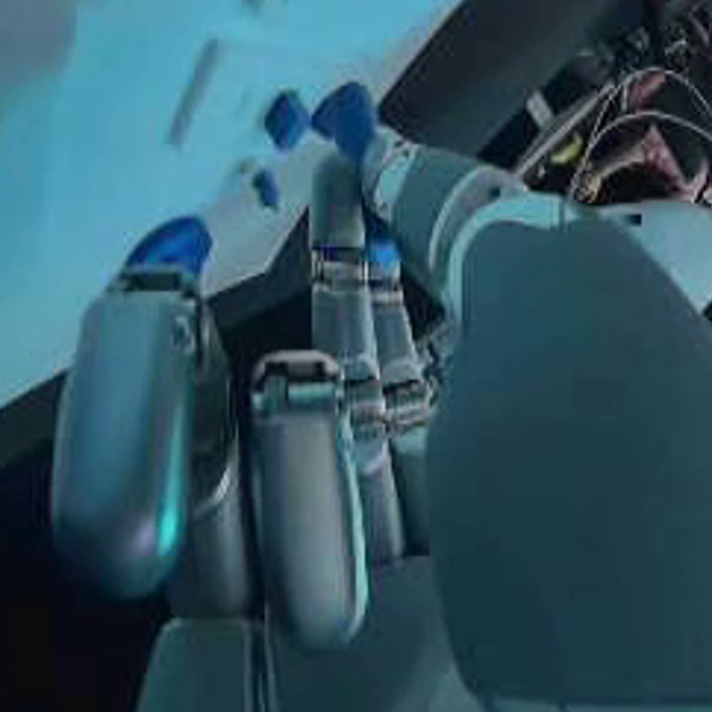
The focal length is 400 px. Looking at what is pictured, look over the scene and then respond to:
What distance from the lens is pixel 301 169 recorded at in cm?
29.8

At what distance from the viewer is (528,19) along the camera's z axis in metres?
0.311

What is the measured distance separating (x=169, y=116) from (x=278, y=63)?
58 mm

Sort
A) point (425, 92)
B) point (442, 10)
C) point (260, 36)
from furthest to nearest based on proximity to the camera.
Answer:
point (425, 92) > point (442, 10) > point (260, 36)

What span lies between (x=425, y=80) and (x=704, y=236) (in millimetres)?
320

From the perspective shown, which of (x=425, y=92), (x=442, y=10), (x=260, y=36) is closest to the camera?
(x=260, y=36)

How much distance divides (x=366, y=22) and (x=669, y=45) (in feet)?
1.727

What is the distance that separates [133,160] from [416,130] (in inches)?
12.04

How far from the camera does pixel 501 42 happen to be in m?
0.328

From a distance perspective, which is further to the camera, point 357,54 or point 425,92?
point 425,92

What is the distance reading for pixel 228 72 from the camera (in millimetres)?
169

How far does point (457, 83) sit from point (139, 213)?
0.311 metres

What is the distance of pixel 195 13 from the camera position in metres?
0.133

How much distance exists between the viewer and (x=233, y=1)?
13.9 centimetres

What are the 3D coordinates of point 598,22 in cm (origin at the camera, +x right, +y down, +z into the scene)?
(33.8, -40.5, 42.8)

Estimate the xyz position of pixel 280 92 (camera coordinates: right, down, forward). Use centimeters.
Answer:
(-4.7, -11.4, 20.3)

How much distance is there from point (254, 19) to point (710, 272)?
1.464 feet

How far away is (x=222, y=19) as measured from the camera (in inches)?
5.61

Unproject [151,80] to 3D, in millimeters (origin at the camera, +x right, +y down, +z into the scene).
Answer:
(-91, -88, 145)

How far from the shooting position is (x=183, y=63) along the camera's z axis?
14.9cm

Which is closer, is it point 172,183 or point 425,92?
point 172,183

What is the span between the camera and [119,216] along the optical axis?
0.196 meters
